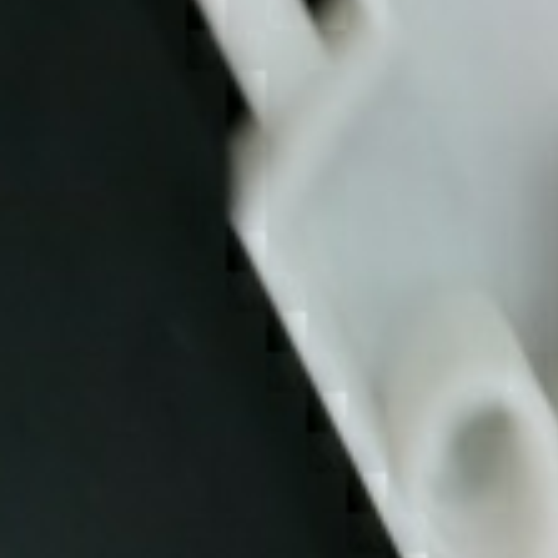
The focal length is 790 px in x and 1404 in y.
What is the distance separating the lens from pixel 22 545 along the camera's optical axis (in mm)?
183

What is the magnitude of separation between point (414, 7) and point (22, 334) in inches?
3.59

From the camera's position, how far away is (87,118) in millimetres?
166

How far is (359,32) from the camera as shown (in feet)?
0.489

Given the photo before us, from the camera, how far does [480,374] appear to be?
6.33 inches

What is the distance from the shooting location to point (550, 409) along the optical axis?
6.65 inches

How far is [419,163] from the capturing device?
171mm

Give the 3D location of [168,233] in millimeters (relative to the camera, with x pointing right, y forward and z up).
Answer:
(-23, 172, 5)

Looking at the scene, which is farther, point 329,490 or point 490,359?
point 329,490

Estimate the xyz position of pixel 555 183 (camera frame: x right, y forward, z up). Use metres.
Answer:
(0.062, 0.173, 0.012)

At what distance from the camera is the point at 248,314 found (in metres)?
0.176

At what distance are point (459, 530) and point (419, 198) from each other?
4.1cm

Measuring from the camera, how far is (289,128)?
0.493 feet

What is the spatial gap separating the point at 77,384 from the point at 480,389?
0.086 metres

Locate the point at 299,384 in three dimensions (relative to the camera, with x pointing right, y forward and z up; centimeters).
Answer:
(0.5, 18.0, -1.3)

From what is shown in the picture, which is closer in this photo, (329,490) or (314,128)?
(314,128)

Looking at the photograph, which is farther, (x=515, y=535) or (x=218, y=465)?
(x=218, y=465)

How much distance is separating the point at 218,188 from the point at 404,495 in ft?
0.175

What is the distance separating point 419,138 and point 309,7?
2.9cm

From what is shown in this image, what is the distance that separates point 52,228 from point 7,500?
1.45 inches

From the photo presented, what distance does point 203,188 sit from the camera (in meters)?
0.170
